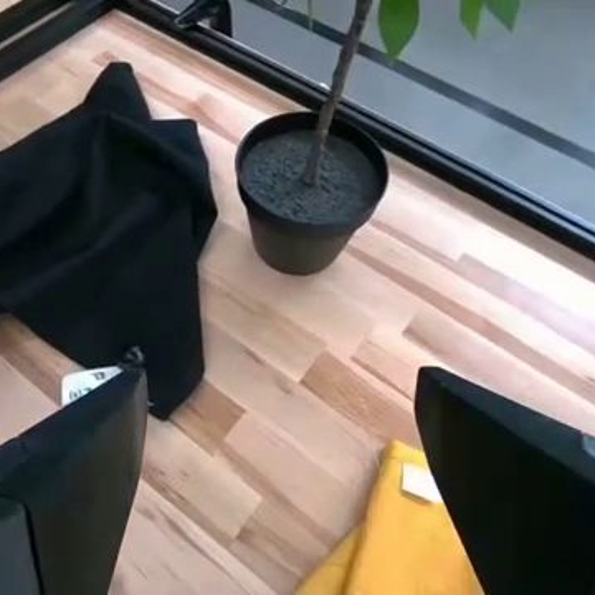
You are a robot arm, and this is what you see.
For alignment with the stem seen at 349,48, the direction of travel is right.
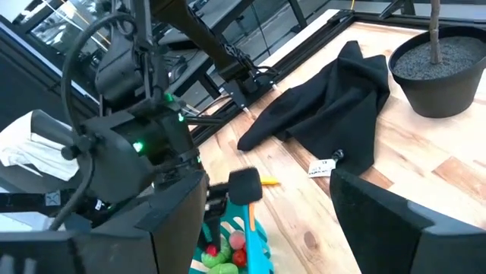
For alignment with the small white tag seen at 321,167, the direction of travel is right.
